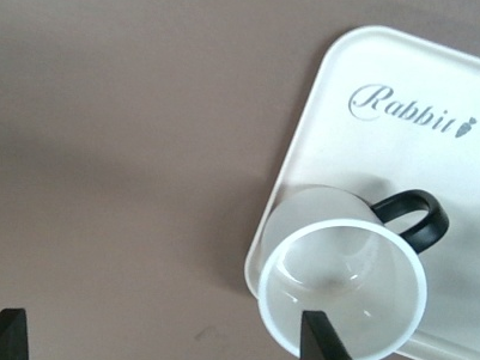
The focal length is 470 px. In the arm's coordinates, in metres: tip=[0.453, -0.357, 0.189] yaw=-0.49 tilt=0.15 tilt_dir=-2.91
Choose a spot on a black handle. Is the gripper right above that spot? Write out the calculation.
Black handle: pixel (430, 230)
Where the gripper would land: (208, 193)
Gap right in the image ≈ 0.134 m
Gap up in the image ≈ 0.000 m
Image right, in the arm's axes = (cos(yaw), sin(yaw)) = (cos(-0.49), sin(-0.49)) = (0.882, -0.471)
Image up, in the arm's axes = (-sin(yaw), cos(yaw)) = (0.471, 0.882)
Move = gap right × image right + gap up × image up = 0.134 × (0.882, -0.471) + 0.000 × (0.471, 0.882) = (0.118, -0.063) m
Target = tip + move = (0.453, -0.357) + (0.118, -0.063) = (0.571, -0.420) m
Distance to move = √(0.118² + (-0.063)²) = 0.134 m
Lined up (within 0.02 m)? 0.134 ≥ 0.02, so no
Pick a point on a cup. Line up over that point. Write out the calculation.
Cup: pixel (336, 262)
Where the gripper would land: (208, 193)
Gap right in the image ≈ 0.098 m
Gap up in the image ≈ -0.053 m
Image right, in the arm's axes = (cos(yaw), sin(yaw)) = (cos(-0.49), sin(-0.49)) = (0.882, -0.471)
Image up, in the arm's axes = (-sin(yaw), cos(yaw)) = (0.471, 0.882)
Move = gap right × image right + gap up × image up = 0.098 × (0.882, -0.471) + (-0.053) × (0.471, 0.882) = (0.061, -0.093) m
Target = tip + move = (0.453, -0.357) + (0.061, -0.093) = (0.514, -0.450) m
Distance to move = √(0.061² + (-0.093)²) = 0.111 m
Lined up before moving (within 0.02 m)? 0.111 ≥ 0.02, so no
